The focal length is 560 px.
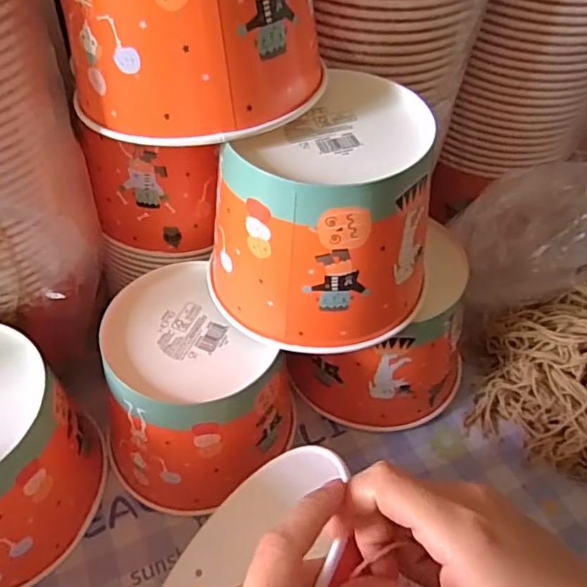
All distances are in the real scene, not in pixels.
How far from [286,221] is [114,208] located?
0.632 ft

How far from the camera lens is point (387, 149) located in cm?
33.0

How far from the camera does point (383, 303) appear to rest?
37.5cm

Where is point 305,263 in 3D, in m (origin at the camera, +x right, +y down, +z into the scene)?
(0.006, -0.020, 0.342)

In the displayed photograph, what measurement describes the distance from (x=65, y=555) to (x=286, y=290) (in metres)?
0.27

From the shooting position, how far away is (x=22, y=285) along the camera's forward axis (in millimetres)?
399

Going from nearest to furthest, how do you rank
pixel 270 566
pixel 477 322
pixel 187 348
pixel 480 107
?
1. pixel 270 566
2. pixel 187 348
3. pixel 480 107
4. pixel 477 322

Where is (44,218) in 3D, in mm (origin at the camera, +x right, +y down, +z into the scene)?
(-168, -51, 367)

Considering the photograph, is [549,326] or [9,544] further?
[549,326]

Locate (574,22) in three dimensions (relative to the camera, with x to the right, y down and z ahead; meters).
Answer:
(0.220, -0.215, 0.441)

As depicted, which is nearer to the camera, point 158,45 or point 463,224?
point 158,45

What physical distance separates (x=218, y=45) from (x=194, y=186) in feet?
0.50

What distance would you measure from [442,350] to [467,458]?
0.368 ft

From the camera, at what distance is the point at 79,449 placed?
1.373 feet

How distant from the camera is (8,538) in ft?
1.21

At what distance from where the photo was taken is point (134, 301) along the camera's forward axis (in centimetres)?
42.3

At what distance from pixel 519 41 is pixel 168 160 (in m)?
0.30

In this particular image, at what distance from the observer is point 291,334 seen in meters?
0.39

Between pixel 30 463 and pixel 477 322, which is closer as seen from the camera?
pixel 30 463

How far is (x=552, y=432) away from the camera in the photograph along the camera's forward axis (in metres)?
0.50

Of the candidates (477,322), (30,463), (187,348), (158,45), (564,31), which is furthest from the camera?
(477,322)

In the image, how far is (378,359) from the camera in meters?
0.44

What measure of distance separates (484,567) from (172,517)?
0.974 feet
